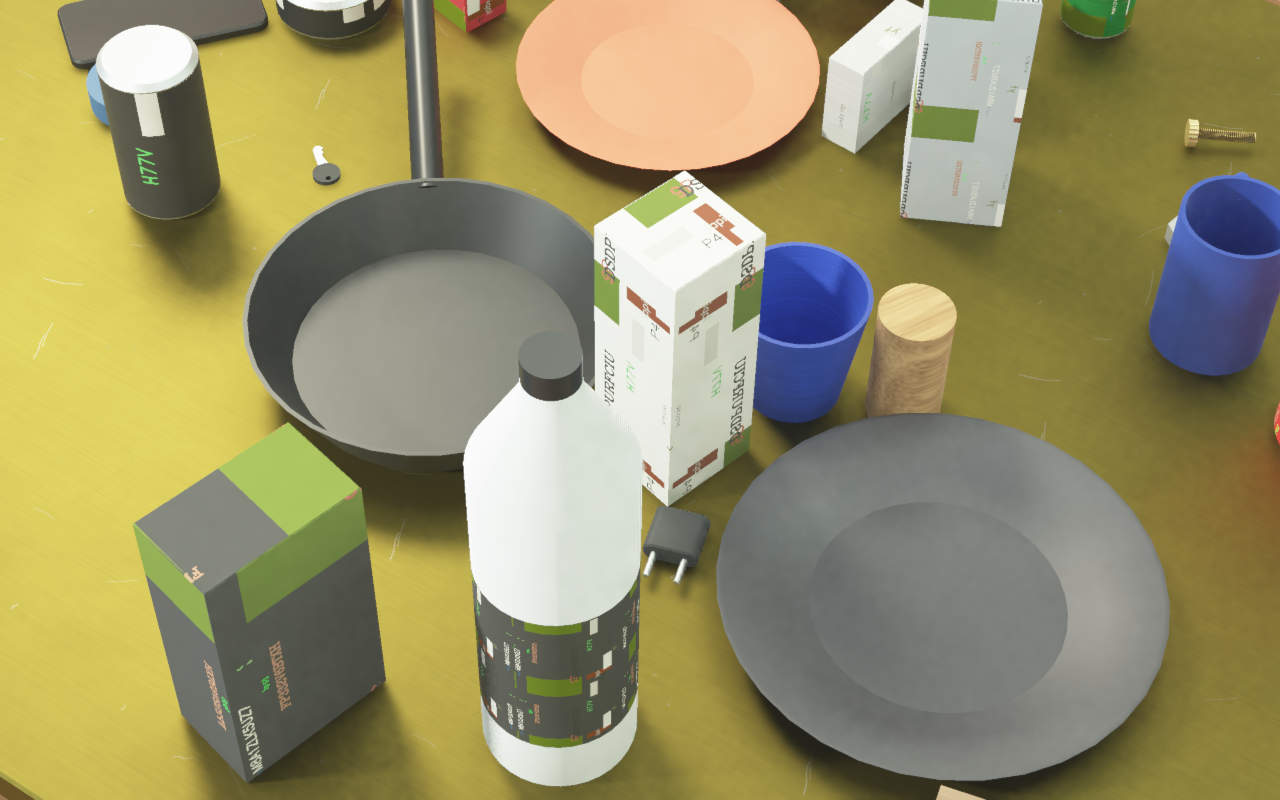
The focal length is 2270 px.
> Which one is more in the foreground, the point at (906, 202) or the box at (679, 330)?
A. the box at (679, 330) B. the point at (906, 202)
A.
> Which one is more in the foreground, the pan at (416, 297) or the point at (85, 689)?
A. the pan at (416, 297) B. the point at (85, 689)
B.
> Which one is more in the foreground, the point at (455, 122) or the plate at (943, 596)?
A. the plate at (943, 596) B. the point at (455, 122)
A.
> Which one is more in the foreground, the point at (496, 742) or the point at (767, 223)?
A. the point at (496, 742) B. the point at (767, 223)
A.
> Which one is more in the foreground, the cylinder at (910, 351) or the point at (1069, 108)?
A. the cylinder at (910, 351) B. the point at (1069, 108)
A.
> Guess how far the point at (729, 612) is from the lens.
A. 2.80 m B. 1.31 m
B.
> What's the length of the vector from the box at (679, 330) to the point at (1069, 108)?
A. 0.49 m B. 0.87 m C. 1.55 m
A.
